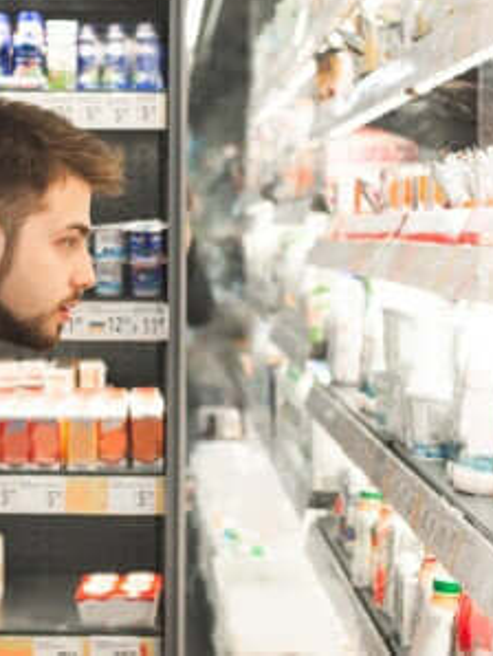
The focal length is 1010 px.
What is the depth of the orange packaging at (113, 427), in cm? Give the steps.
Edge pixels: (113, 388), (113, 466)
Actual span: about 20.6 cm
Apparent span = 466 - 388 = 78 px
Depth = focal length * actual span / apparent span = 1010 * 20.6 / 78 = 266.7 cm
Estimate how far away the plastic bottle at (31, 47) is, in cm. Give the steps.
Edge pixels: (28, 11), (30, 79)
Actual span: about 18.4 cm
Apparent span = sqrt((30 - 28)^2 + (79 - 11)^2) = 68 px
Depth = focal length * actual span / apparent span = 1010 * 18.4 / 68 = 273.3 cm
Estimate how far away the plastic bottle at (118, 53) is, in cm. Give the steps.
Edge pixels: (118, 23), (115, 90)
Actual span: about 18.1 cm
Apparent span = sqrt((118 - 115)^2 + (90 - 23)^2) = 67 px
Depth = focal length * actual span / apparent span = 1010 * 18.1 / 67 = 272.9 cm
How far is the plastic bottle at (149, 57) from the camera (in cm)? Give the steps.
Edge pixels: (148, 22), (148, 91)
Actual span: about 18.5 cm
Apparent span = 91 - 22 = 69 px
Depth = focal length * actual span / apparent span = 1010 * 18.5 / 69 = 270.8 cm
